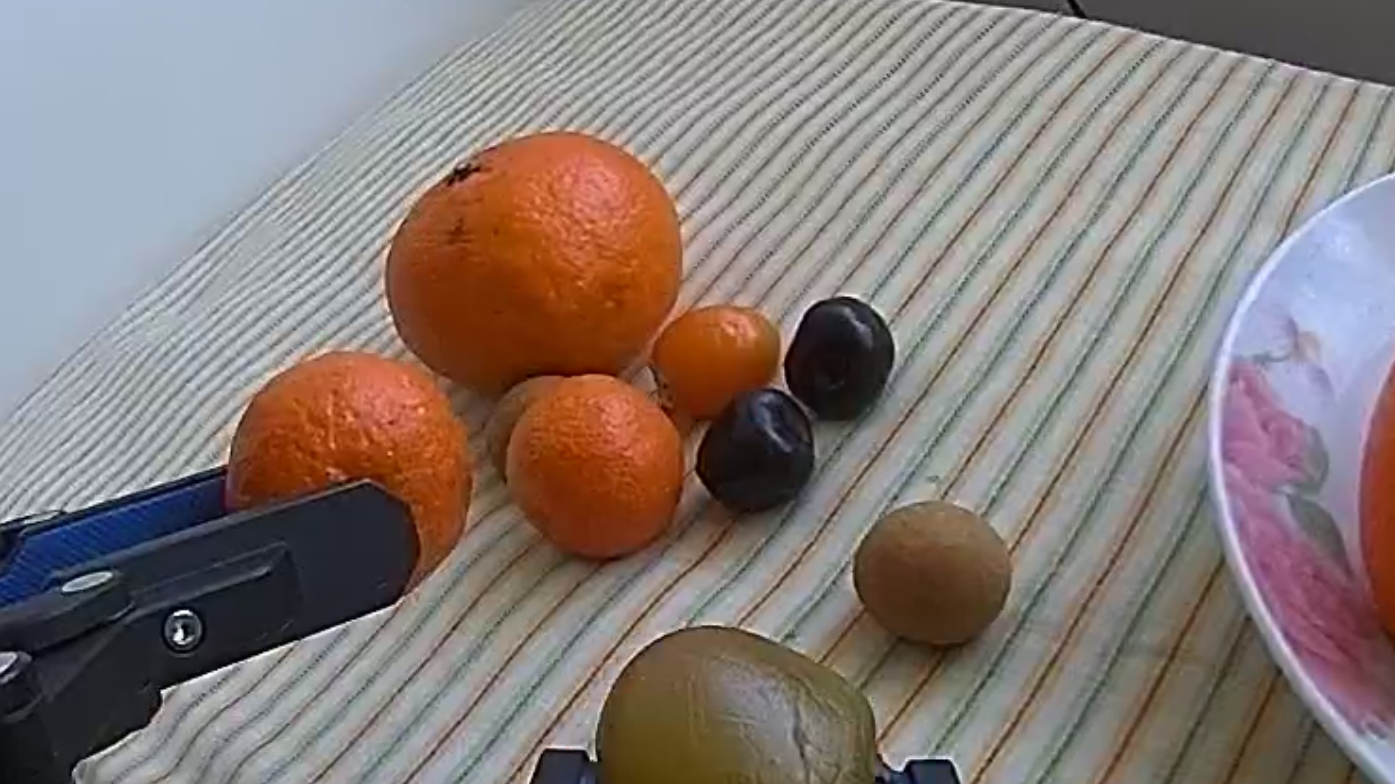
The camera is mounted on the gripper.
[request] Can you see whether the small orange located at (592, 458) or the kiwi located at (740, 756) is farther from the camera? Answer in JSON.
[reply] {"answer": "small orange"}
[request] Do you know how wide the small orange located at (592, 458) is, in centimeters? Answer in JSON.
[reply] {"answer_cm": 3.7}
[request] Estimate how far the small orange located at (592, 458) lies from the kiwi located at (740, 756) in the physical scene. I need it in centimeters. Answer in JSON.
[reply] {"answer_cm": 12.2}
